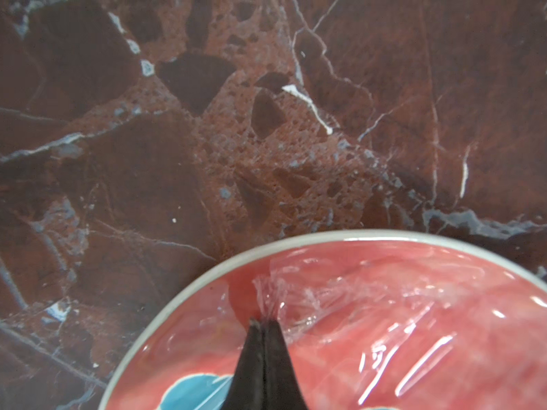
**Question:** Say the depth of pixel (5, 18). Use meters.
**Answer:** 0.091 meters.

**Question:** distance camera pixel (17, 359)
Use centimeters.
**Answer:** 11.7 centimeters.

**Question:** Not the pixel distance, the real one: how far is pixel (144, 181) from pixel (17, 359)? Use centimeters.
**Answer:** 11.8 centimeters.

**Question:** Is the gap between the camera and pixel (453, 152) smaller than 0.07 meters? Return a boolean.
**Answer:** False

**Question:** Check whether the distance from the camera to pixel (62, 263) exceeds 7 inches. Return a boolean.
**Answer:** False

